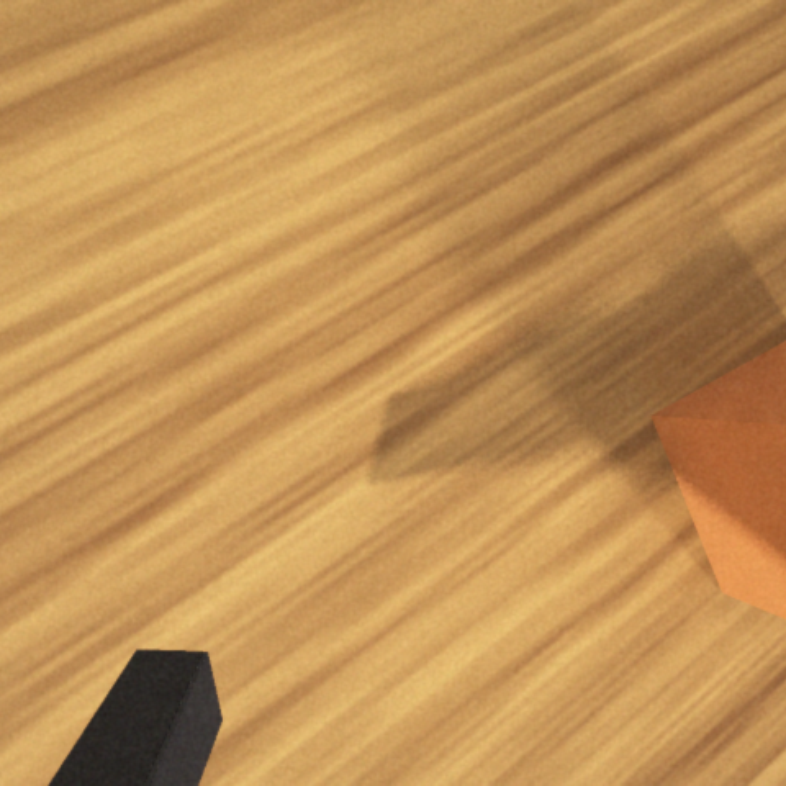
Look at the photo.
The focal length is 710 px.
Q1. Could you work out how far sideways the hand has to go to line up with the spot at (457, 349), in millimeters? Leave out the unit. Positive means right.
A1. -14

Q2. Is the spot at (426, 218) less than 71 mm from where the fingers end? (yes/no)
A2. No.

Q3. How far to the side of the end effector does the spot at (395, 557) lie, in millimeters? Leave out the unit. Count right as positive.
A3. -26

